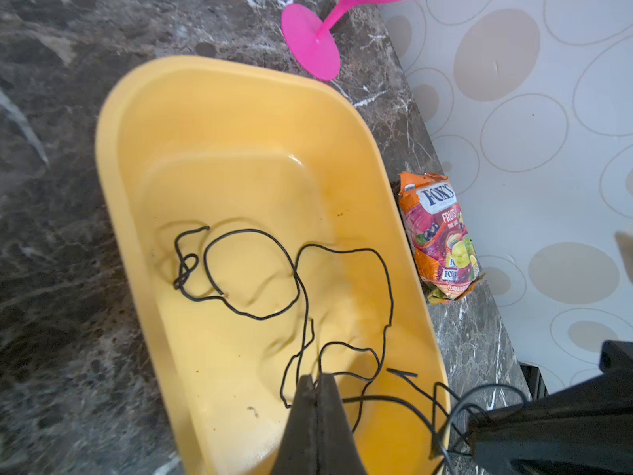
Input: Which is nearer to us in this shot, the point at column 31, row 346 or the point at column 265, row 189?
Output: Should be the point at column 31, row 346.
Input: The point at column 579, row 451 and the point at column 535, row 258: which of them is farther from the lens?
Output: The farther one is the point at column 535, row 258.
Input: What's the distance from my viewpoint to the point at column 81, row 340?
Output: That's 12.4 cm.
